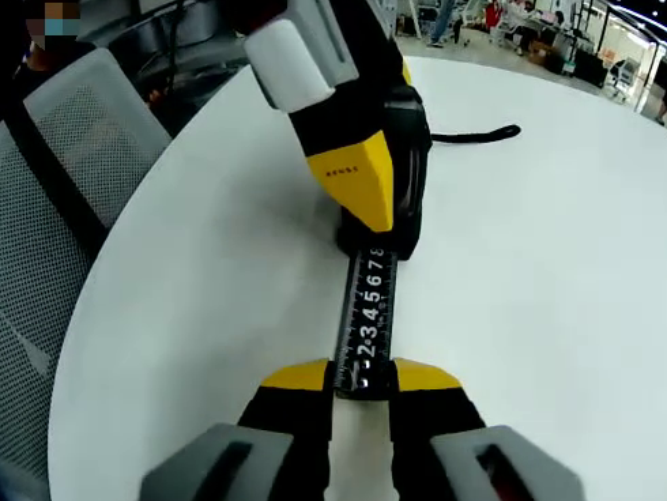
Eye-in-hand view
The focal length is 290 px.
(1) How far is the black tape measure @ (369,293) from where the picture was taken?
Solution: 5.5 inches.
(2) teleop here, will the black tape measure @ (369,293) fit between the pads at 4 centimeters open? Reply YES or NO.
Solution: YES.
